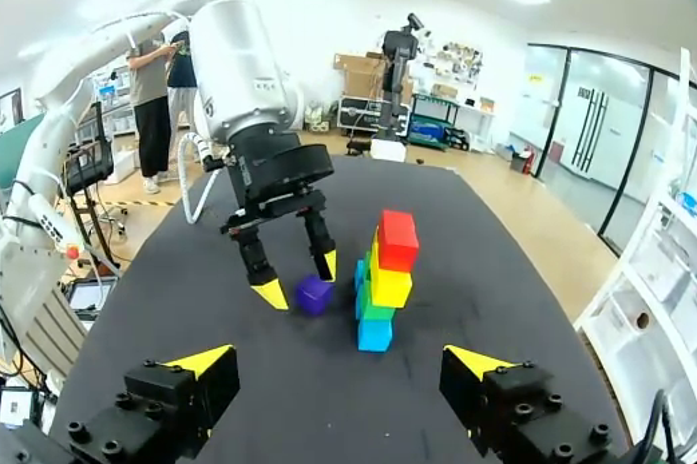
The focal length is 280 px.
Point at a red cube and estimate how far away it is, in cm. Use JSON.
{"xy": [396, 237], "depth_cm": 24.8}
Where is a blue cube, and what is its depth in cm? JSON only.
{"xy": [375, 333], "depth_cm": 27.5}
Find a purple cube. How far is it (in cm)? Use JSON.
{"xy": [312, 290], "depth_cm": 30.6}
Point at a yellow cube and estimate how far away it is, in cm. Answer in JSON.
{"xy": [389, 286], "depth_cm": 24.8}
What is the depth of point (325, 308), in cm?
32.8
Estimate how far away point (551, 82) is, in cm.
305.2
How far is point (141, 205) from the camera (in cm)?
184.5
